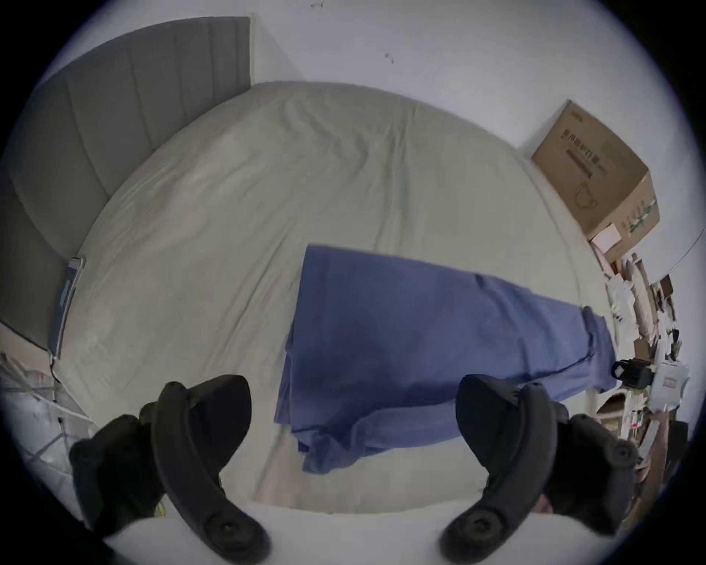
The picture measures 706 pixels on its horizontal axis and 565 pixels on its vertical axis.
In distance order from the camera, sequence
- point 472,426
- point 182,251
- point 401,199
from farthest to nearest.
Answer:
point 401,199, point 182,251, point 472,426

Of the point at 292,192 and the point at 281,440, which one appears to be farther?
the point at 292,192

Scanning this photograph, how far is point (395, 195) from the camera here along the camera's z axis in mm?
266

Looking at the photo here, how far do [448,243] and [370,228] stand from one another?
0.103 metres

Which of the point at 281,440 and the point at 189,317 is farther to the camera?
the point at 189,317

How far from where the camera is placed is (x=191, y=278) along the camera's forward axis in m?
0.167

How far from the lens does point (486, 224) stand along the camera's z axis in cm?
28.3

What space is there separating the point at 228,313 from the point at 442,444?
224 mm

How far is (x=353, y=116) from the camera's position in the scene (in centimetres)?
39.5

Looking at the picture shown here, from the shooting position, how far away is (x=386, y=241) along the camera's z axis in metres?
0.225

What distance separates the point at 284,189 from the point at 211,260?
12.6cm

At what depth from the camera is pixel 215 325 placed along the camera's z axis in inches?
6.08

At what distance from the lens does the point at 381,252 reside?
0.709ft

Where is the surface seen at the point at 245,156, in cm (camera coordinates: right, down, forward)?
(-17.1, -20.2, 26.5)

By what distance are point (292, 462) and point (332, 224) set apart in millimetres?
229

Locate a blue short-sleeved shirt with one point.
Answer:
[438, 344]

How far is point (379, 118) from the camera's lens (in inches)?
16.44

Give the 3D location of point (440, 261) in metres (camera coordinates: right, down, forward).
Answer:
(0.100, -0.026, 0.227)
